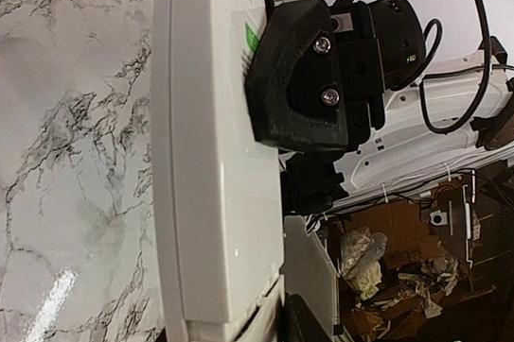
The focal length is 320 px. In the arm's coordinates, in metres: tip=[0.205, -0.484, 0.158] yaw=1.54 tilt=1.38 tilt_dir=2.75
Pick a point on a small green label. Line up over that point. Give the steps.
Small green label: at (253, 38)
Where the gripper would land: (30, 314)
Error right in the image ≈ -0.052 m (measured in the arm's xy plane; from this camera angle, the point appears right of the landing spot)
Error up in the image ≈ 0.054 m
Image right, in the arm's axes = (cos(yaw), sin(yaw)) = (cos(1.54), sin(1.54)) = (0.031, 1.000)
Image up, in the arm's axes = (-sin(yaw), cos(yaw)) = (-1.000, 0.031)
Move = error right * image right + error up * image up = -0.052 * (0.031, 1.000) + 0.054 * (-1.000, 0.031) = (-0.056, -0.050) m
Target = tip + move = (0.205, -0.484) + (-0.056, -0.050) = (0.149, -0.534) m
Distance to move = sqrt((-0.056)^2 + (-0.050)^2) = 0.075 m
Already lined up (within 0.02 m)? 0.075 >= 0.02, so no
